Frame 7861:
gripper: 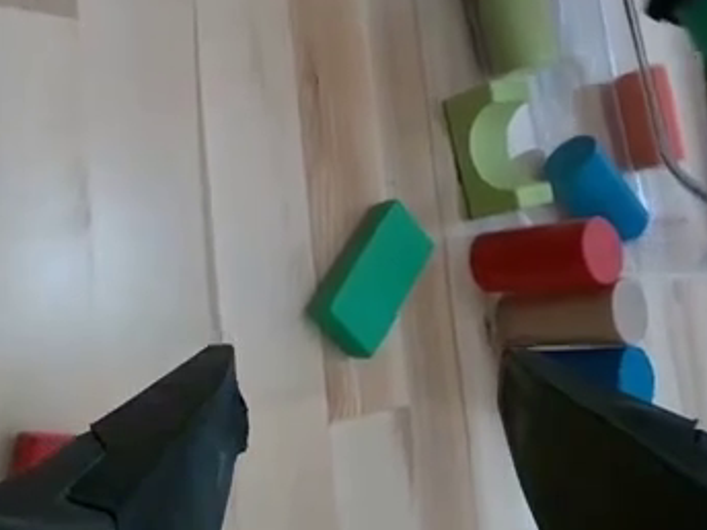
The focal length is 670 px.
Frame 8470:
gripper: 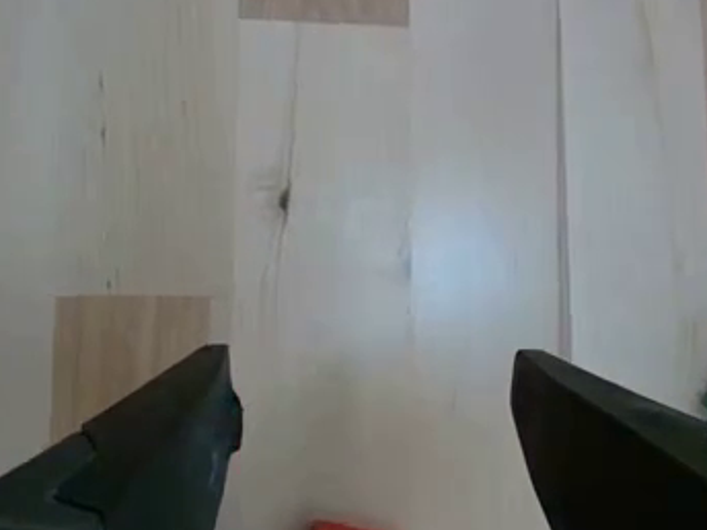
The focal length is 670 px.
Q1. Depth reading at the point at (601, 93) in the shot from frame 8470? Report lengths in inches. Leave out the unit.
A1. 7

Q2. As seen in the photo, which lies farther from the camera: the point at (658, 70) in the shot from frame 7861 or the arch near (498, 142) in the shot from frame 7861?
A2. point at (658, 70) in the shot from frame 7861

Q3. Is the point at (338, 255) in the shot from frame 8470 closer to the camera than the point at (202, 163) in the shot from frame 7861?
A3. yes

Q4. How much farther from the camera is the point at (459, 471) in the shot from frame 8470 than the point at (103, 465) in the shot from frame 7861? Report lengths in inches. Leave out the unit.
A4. 4

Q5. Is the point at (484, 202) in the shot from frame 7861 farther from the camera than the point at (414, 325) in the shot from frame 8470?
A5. yes

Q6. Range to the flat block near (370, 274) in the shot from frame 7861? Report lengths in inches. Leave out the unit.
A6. 10

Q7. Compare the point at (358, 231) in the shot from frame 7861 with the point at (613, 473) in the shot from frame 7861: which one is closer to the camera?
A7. point at (613, 473) in the shot from frame 7861

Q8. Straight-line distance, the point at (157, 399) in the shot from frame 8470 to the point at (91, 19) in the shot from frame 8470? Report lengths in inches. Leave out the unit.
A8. 5

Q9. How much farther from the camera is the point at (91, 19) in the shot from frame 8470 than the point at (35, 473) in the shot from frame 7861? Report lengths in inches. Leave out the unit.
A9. 4

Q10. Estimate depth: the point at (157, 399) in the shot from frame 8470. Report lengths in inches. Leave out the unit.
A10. 3

